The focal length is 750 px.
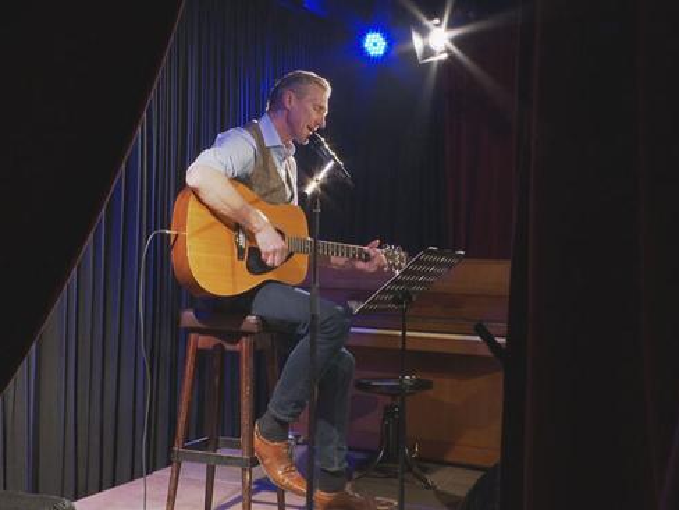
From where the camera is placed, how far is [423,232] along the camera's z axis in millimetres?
6148

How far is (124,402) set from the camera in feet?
11.7

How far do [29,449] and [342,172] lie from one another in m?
1.76

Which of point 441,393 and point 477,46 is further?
point 477,46

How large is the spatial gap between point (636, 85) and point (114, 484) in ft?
10.9

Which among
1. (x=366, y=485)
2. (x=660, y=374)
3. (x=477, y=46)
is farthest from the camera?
(x=477, y=46)

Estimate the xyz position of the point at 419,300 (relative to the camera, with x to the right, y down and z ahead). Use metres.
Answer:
(0.43, 0.24, 4.08)

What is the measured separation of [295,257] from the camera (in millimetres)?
3010

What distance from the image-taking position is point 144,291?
372 cm

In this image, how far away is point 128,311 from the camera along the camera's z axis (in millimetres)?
3589

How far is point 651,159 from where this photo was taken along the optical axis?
72cm

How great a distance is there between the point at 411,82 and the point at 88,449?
13.1 ft

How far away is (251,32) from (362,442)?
2.52m

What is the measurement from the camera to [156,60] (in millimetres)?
1206

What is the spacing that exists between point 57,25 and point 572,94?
0.75m

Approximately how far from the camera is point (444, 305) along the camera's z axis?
404 cm

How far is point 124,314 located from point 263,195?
108 centimetres

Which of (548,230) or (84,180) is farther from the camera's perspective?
(84,180)

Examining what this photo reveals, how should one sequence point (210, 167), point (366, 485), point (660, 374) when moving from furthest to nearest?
point (366, 485)
point (210, 167)
point (660, 374)

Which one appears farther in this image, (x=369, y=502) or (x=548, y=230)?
(x=369, y=502)

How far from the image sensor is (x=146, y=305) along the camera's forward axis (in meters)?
3.75

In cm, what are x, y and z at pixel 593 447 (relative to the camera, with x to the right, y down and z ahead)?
(25, 19, 76)

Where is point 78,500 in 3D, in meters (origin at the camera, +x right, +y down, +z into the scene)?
(-1.14, 1.07, 3.26)
